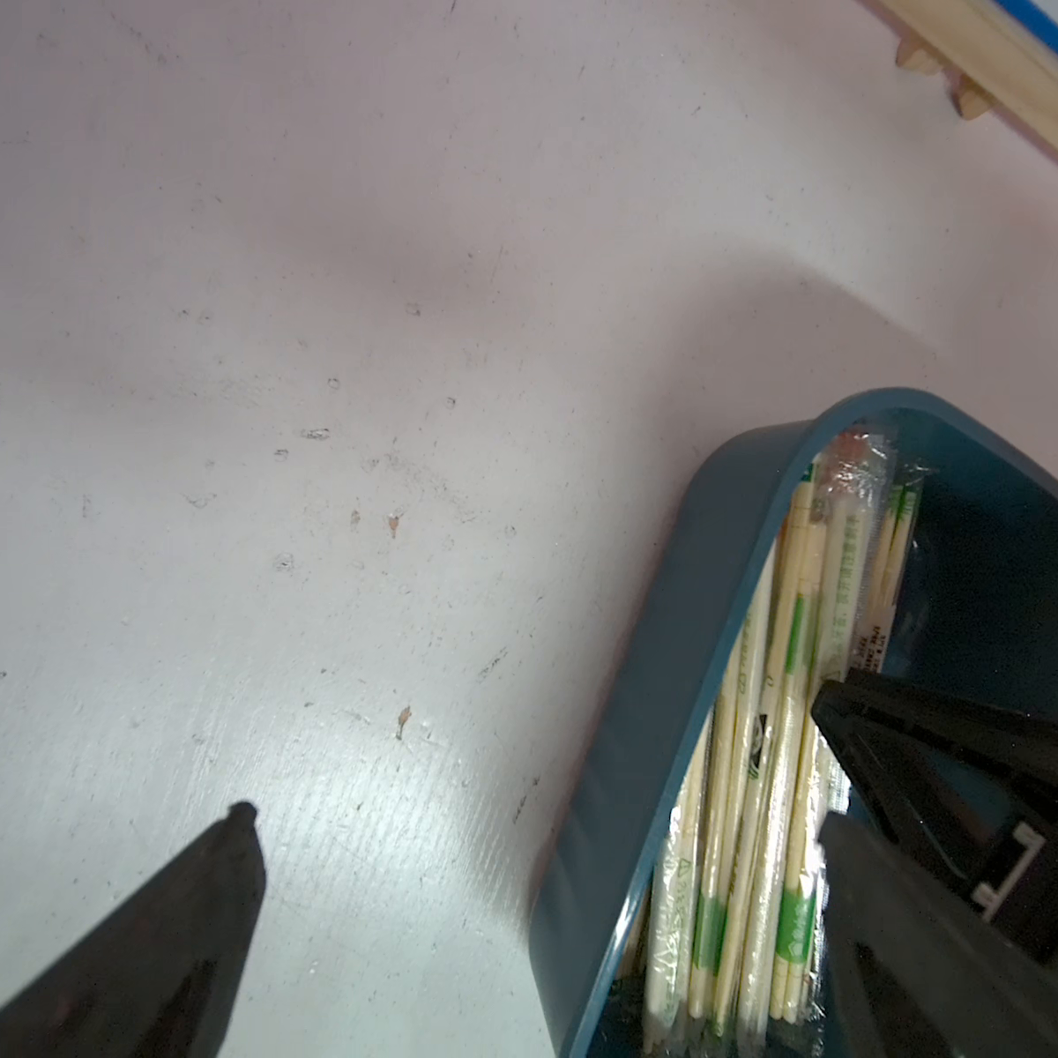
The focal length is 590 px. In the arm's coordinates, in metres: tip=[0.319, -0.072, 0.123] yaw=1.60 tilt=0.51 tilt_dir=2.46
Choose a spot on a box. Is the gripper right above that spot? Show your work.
Box: pixel (673, 641)
Where the gripper would land: (419, 655)
Gap right in the image ≈ 0.075 m
Gap up in the image ≈ 0.007 m
Image right, in the arm's axes = (cos(yaw), sin(yaw)) = (cos(1.60), sin(1.60)) = (-0.029, 1.000)
Image up, in the arm's axes = (-sin(yaw), cos(yaw)) = (-1.000, -0.029)
Move = gap right × image right + gap up × image up = 0.075 × (-0.029, 1.000) + 0.007 × (-1.000, -0.029) = (-0.009, 0.075) m
Goal = tip + move = (0.319, -0.072) + (-0.009, 0.075) = (0.310, 0.003) m
Length of the move = √((-0.009)² + 0.075²) = 0.076 m
Lined up (within 0.02 m)? 0.076 ≥ 0.02, so no
